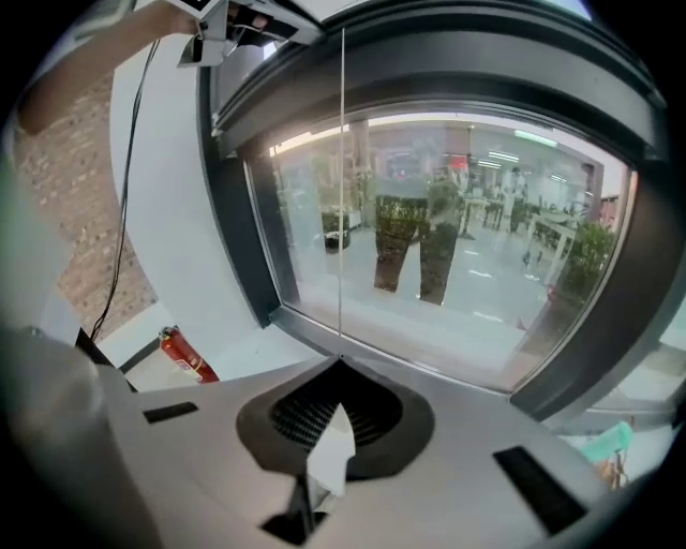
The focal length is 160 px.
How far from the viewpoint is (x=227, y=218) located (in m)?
0.42

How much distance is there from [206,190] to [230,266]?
25.6 centimetres

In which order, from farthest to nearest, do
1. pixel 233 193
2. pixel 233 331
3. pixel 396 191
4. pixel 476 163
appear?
pixel 233 331 → pixel 233 193 → pixel 396 191 → pixel 476 163

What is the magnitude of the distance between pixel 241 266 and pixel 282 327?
0.28 m

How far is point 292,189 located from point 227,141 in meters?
0.22

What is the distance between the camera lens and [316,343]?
504 millimetres

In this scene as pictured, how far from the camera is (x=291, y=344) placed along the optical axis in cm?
56.5

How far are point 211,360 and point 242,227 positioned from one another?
516 millimetres

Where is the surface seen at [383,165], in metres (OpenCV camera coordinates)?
(0.078, -0.209, 0.269)

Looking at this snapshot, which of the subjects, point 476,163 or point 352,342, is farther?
point 352,342

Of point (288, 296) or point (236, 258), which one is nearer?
point (236, 258)

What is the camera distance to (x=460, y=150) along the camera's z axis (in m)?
0.19

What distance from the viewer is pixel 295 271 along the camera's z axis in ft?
1.85

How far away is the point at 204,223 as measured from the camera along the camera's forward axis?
386mm

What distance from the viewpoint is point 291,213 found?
1.534 ft

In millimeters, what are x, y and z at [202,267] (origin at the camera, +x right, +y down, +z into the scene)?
(-434, -25, 412)

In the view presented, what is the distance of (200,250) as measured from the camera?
0.40m

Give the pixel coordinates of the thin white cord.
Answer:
(341, 194)
